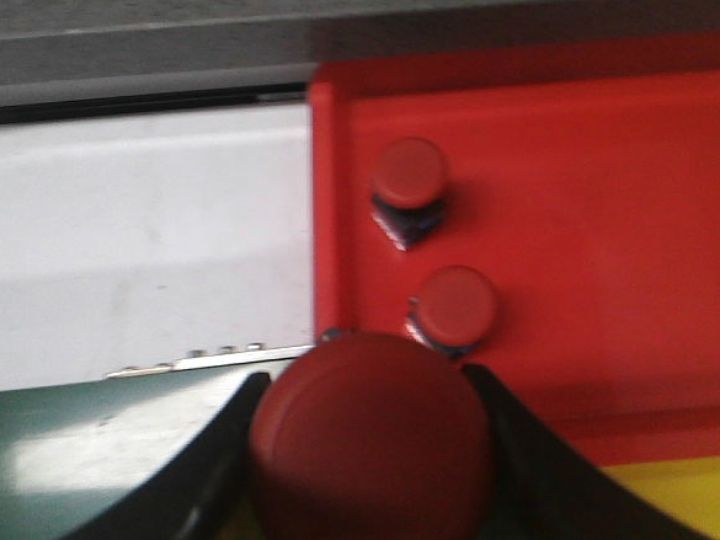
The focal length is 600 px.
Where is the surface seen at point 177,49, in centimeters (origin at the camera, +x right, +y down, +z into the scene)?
(-9.5, -11.5, 31.5)

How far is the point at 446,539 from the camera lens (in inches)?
3.24

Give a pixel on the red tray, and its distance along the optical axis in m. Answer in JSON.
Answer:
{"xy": [614, 215], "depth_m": 0.358}

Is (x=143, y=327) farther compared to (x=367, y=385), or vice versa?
(x=143, y=327)

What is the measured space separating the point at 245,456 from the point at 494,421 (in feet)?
0.122

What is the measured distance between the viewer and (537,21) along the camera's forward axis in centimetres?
31.8

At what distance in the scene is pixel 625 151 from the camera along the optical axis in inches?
14.53

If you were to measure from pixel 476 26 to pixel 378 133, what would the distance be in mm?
93

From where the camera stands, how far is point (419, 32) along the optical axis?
1.052 feet

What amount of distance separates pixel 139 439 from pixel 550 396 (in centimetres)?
21.1

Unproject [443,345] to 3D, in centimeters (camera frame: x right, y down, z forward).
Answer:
(4.0, 3.6, 28.7)

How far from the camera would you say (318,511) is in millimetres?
83

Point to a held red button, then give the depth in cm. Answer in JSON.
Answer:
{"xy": [369, 442], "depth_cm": 8.5}

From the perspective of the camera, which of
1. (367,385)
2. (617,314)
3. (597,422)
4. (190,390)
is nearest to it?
(367,385)

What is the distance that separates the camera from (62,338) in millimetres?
357

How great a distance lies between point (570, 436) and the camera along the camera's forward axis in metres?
0.308

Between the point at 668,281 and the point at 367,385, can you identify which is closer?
the point at 367,385

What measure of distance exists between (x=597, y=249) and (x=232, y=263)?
0.218 meters

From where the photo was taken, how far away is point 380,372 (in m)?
0.089
